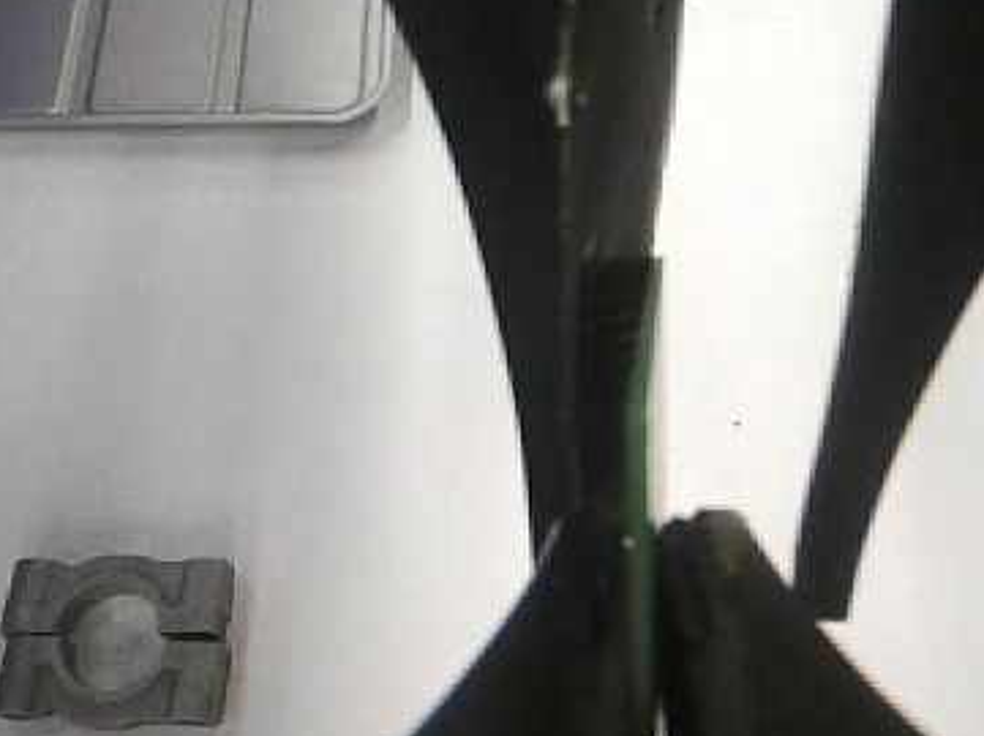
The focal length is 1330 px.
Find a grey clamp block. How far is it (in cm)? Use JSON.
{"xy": [115, 644], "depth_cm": 32.8}
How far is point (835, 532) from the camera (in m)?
0.13
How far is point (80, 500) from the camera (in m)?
0.35
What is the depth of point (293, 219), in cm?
38.6
